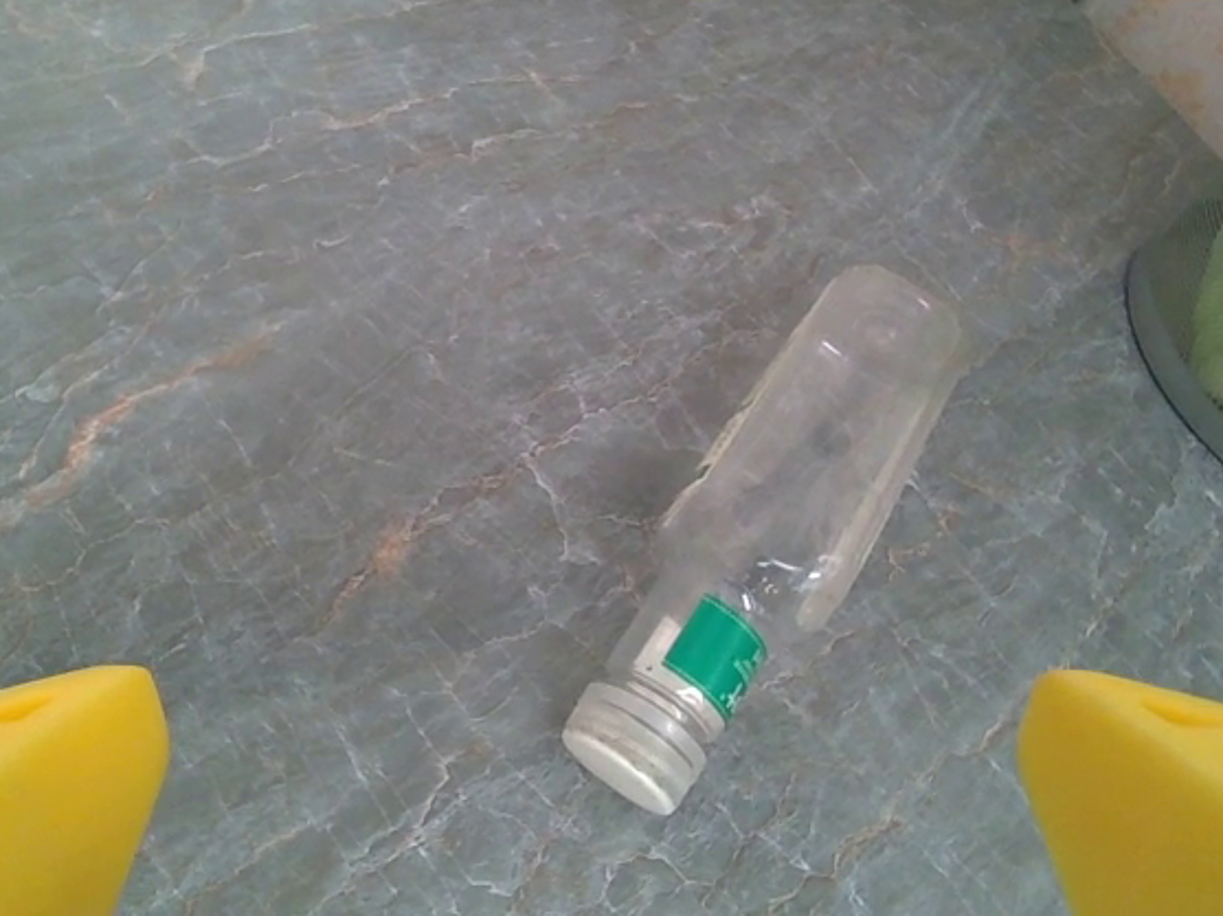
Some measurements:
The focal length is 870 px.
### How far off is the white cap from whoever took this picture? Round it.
Approx. 0.24 m

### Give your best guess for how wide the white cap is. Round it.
Approx. 0.04 m

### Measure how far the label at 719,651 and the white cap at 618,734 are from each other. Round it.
Approx. 0.04 m

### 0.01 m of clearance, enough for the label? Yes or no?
No

